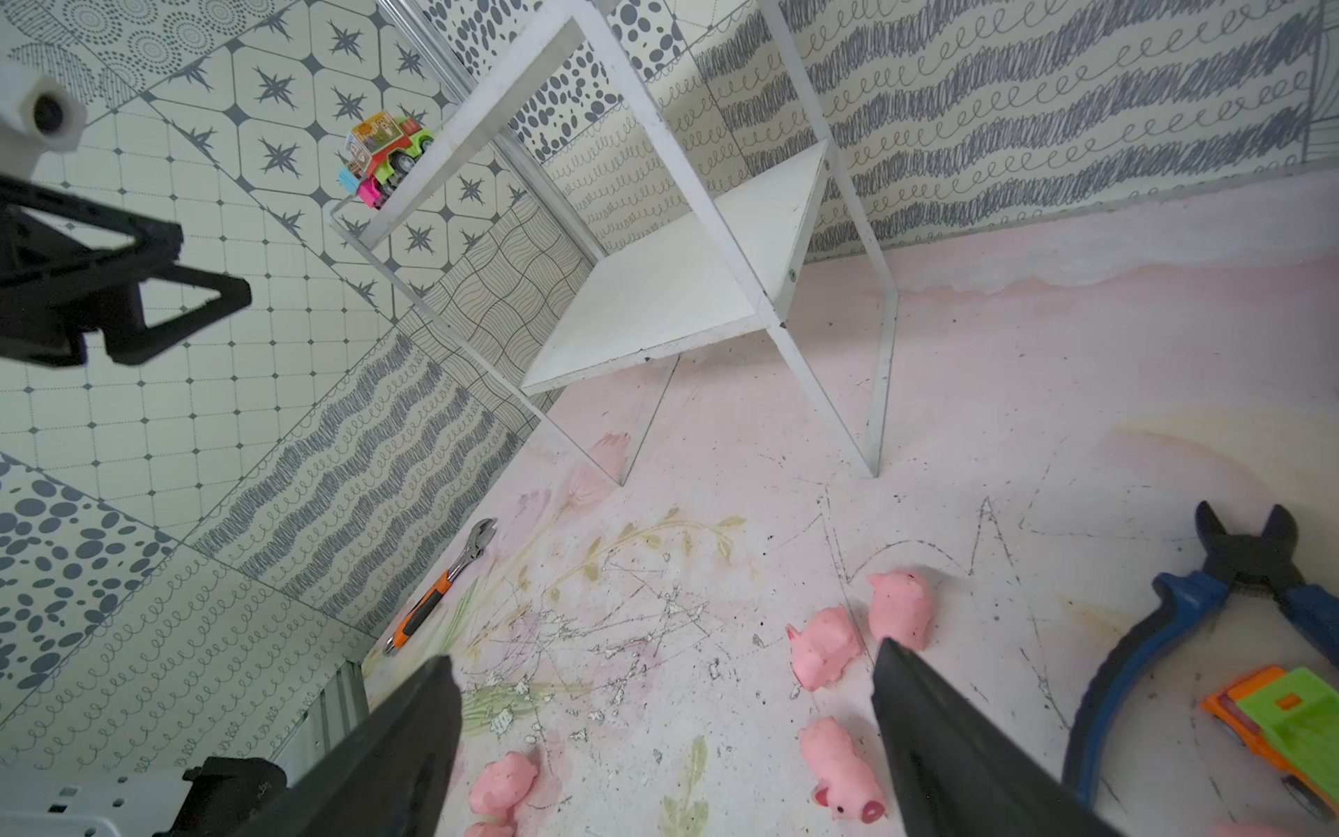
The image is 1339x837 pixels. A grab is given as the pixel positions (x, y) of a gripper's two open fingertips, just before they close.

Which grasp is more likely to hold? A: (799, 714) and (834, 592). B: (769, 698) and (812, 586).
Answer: A

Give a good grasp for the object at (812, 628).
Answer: [[787, 658], [872, 623]]

